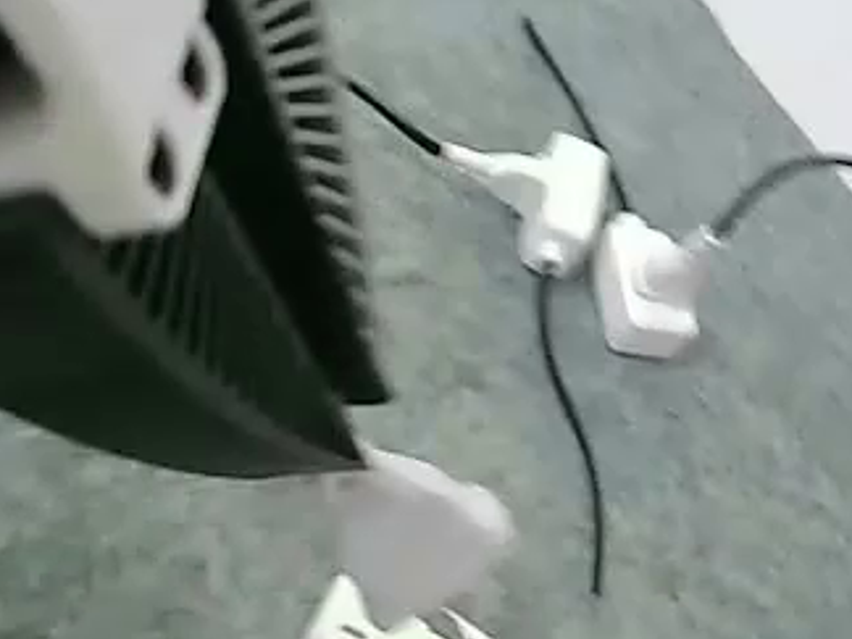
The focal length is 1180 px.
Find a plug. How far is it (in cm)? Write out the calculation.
Location: (648, 274)
Opposite edges: (637, 356), (659, 232)
Apparent size = √((659 - 637)² + (356 - 232)²) = 126 px
Actual size ≈ 4.7 cm
Distance = focal length · actual size / apparent size = 1180 · 4.7 / 126 = 44.0 cm
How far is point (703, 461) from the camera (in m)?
0.427
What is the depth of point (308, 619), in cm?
32.9
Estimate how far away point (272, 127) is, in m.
0.125
